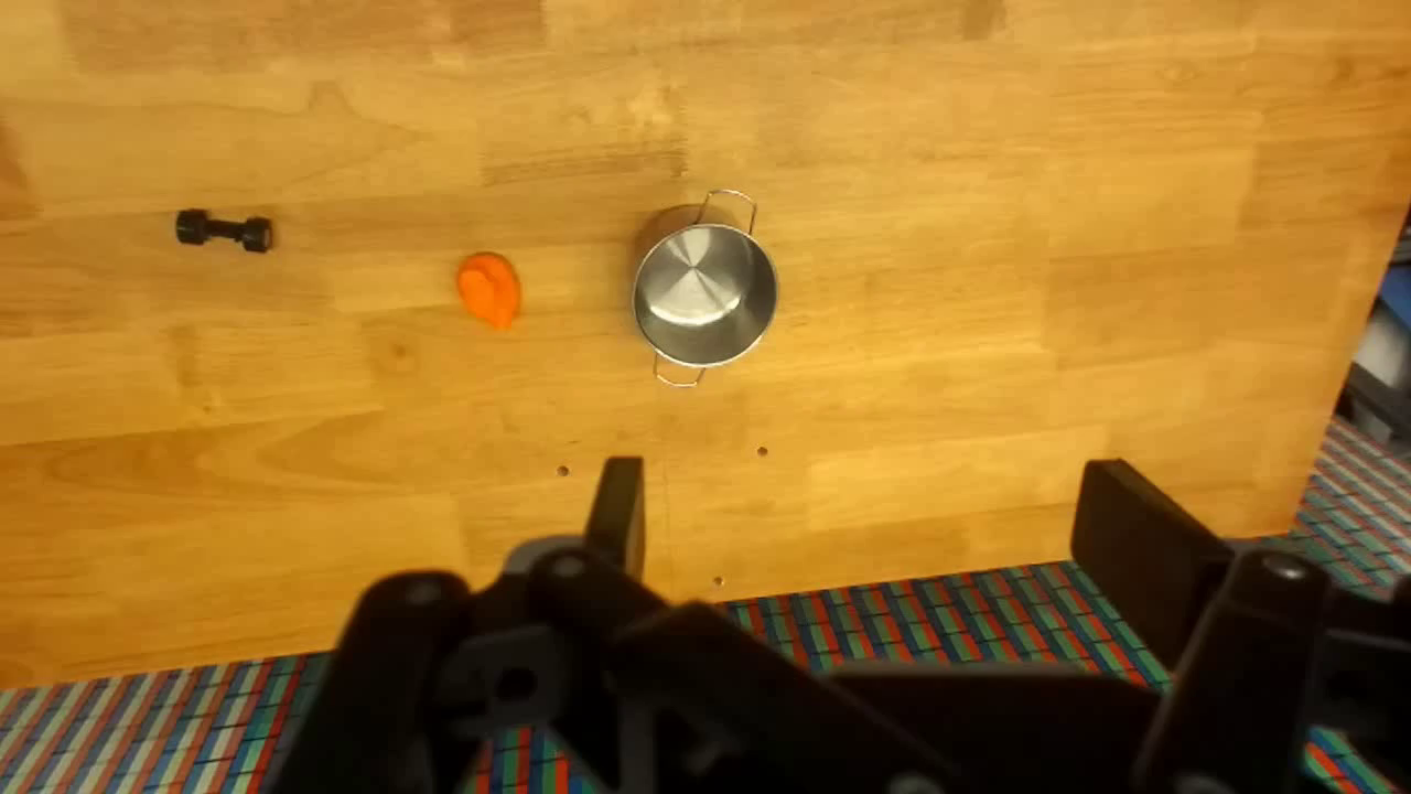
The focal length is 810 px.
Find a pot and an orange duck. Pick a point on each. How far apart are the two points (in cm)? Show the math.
Pot: at (706, 297), depth ≈ 58.1 cm
Orange duck: at (489, 290), depth ≈ 52.2 cm
Offset in the image plane ≈ 13.9 cm
Depth offset = 58.1 - 52.2 = 5.9 cm
Distance = √(offset in the image plane² + depth offset²) = √(13.9² + 5.9²) = 15.1 cm
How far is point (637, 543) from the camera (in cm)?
13.5
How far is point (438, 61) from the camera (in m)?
0.494
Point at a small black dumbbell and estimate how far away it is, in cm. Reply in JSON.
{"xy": [223, 229], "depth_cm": 51.0}
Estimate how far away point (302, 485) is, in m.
0.613
